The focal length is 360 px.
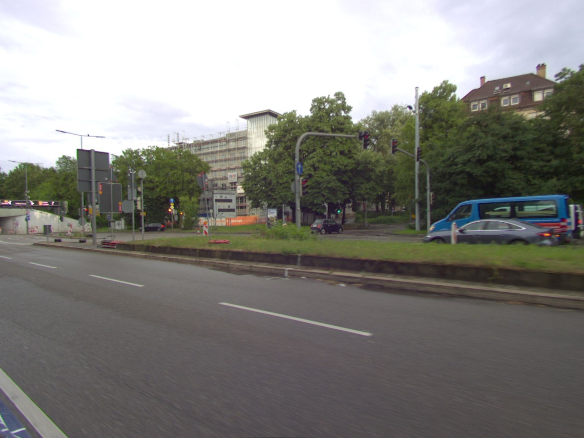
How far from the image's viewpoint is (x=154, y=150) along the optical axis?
66470mm

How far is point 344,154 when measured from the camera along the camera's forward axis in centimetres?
4763

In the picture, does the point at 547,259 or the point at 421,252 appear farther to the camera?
the point at 421,252

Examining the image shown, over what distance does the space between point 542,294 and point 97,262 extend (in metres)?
15.4

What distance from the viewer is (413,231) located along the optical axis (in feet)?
114

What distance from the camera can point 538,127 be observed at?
2858 centimetres

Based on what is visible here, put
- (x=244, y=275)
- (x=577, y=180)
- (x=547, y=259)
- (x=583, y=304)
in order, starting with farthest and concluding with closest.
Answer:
(x=577, y=180) → (x=244, y=275) → (x=547, y=259) → (x=583, y=304)

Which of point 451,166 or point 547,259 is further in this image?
point 451,166

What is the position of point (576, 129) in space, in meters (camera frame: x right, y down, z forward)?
(19.00, -5.84, 25.19)

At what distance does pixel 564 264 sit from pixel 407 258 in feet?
10.6

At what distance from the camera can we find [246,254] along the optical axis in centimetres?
1245

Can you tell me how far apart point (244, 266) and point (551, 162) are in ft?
97.6

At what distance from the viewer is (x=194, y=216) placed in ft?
161

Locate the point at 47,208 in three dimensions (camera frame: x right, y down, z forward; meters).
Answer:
(-52.78, -2.08, 76.63)

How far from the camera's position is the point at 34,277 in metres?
11.1

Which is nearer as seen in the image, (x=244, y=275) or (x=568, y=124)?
(x=244, y=275)

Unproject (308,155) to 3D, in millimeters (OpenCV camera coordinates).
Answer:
(2577, -9641, 56865)

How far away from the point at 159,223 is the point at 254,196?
2292cm

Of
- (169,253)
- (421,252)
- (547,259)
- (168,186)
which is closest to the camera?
(547,259)

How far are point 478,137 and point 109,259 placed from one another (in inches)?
1006

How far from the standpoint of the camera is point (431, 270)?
842cm

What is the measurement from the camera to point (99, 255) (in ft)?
60.4

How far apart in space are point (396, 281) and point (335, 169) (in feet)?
128
